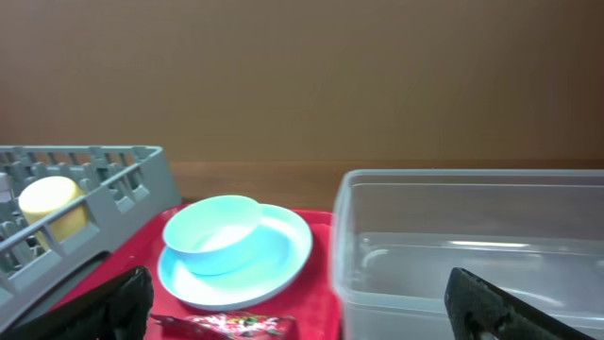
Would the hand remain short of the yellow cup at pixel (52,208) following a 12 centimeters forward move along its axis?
Yes.
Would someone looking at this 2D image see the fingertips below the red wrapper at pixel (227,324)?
No.
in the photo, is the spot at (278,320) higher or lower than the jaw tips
Lower.
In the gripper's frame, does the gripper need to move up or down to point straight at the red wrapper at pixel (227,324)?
down
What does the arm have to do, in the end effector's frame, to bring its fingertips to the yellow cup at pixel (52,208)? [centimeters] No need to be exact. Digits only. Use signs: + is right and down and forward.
-31, 13, 25
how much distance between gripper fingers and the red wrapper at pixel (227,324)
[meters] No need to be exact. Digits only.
0.23
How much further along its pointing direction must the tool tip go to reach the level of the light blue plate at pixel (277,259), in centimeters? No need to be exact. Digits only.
21
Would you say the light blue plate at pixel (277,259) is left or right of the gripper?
left
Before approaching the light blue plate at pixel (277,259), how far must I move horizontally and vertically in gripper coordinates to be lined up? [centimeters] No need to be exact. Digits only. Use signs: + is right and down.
-3, 18
